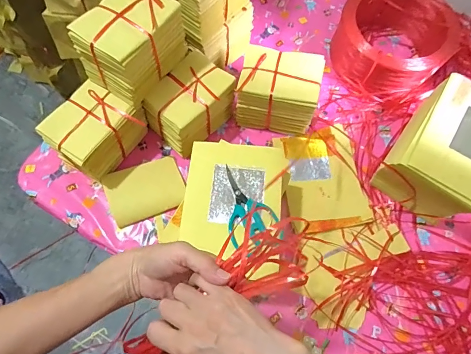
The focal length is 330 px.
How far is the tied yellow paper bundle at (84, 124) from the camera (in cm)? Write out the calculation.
Edge pixels: (77, 169), (141, 106)
Actual size ~ 18.5 cm
Apparent size = sqrt((141 - 77)**2 + (169 - 106)**2) = 90 px
Distance from the camera = focal length * actual size / apparent size = 330 * 18.5 / 90 = 67.8 cm
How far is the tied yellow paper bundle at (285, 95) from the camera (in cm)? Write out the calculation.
Edge pixels: (237, 84), (319, 97)
Actual size ~ 18.4 cm
Apparent size = sqrt((319 - 237)**2 + (97 - 84)**2) = 83 px
Distance from the camera = focal length * actual size / apparent size = 330 * 18.4 / 83 = 73.2 cm
